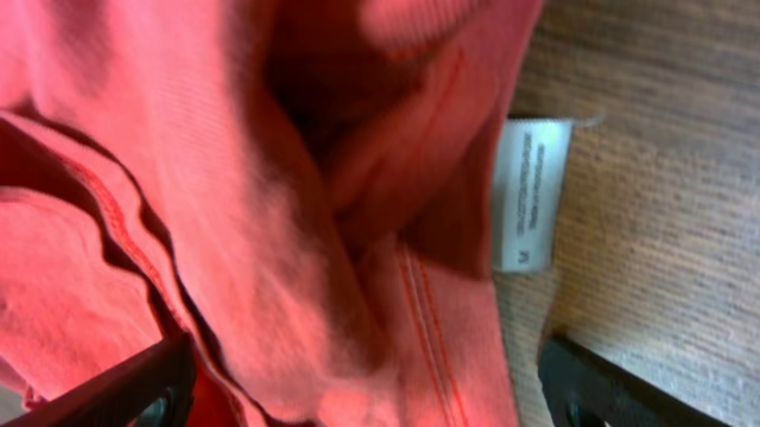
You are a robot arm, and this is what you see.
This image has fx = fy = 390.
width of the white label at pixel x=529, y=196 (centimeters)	1.4
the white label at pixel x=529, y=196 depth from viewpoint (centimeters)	8.1
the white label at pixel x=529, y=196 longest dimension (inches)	1.3
